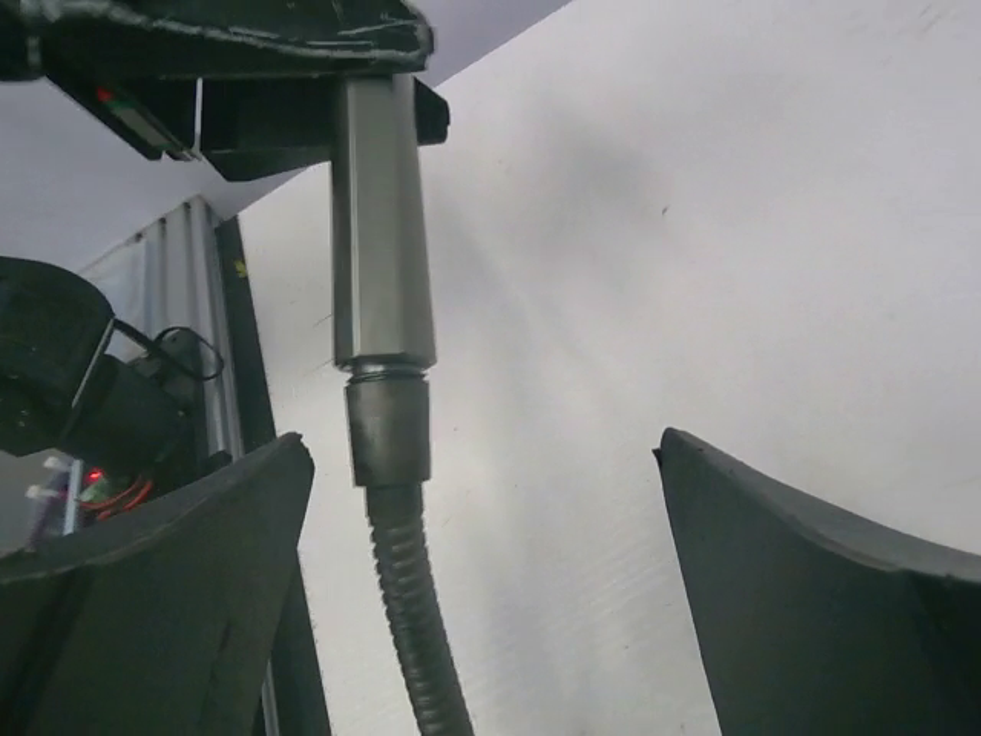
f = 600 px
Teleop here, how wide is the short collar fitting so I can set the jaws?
Roughly 0.020 meters
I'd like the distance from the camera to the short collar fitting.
Roughly 0.147 meters
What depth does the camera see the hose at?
Roughly 0.146 meters
